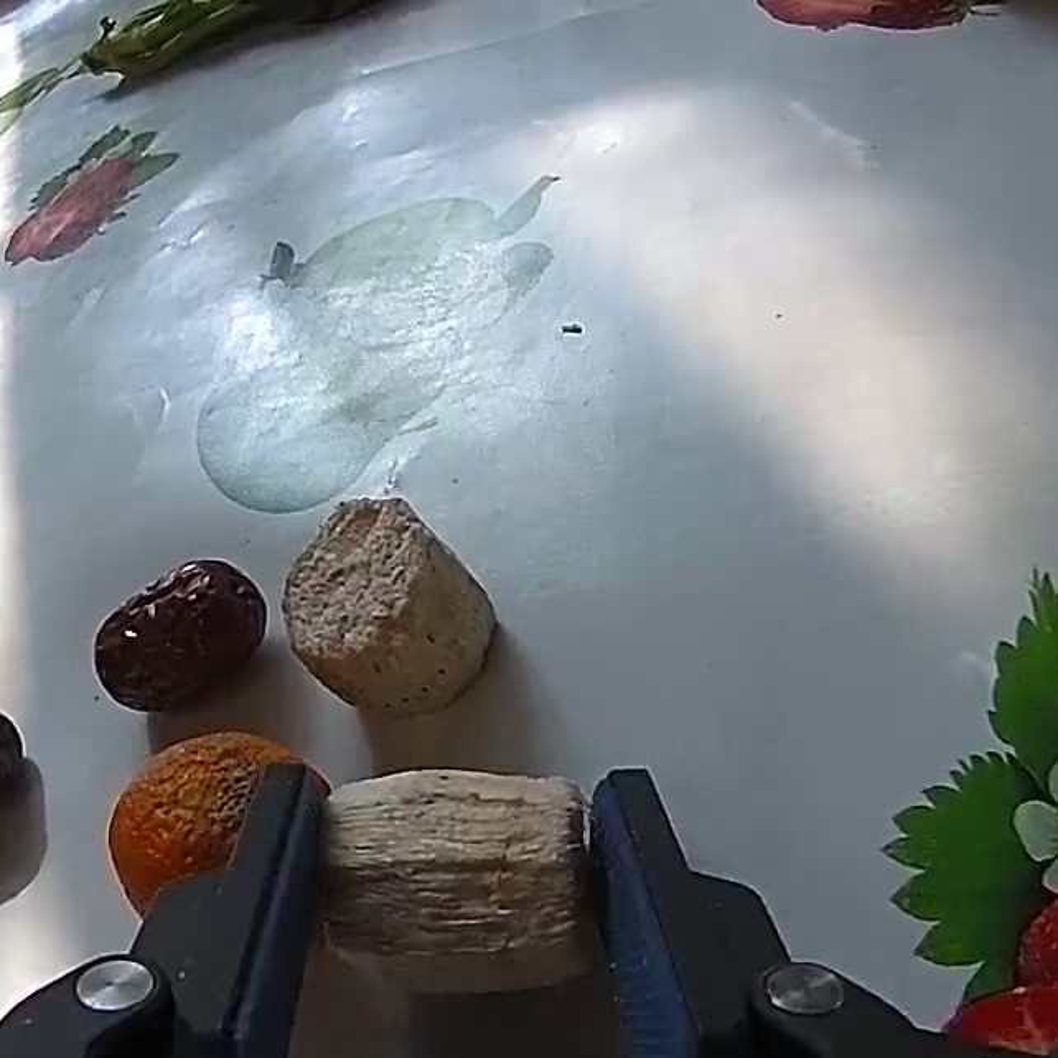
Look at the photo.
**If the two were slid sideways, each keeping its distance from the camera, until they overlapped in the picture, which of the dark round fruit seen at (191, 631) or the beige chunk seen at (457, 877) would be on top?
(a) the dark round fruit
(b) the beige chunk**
(b) the beige chunk

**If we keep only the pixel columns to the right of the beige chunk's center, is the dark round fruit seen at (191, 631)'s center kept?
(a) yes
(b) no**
(b) no

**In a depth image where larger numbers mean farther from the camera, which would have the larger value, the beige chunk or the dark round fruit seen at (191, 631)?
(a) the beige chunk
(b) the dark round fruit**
(b) the dark round fruit

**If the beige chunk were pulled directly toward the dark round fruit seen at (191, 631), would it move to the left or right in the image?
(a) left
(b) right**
(a) left

